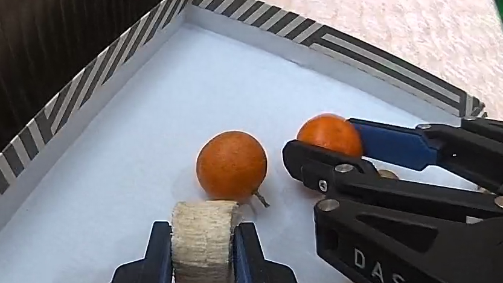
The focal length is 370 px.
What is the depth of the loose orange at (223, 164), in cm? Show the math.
Actual size ≈ 3.1 cm
Edge pixels: (196, 161), (267, 170)
Apparent size = √((267 − 196)² + (170 − 161)²) = 72 px
Distance from the camera = focal length × actual size ÷ apparent size = 370 × 3.1 ÷ 72 = 15.9 cm
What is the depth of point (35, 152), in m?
0.160
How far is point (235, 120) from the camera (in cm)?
20.9
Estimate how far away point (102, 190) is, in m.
0.173
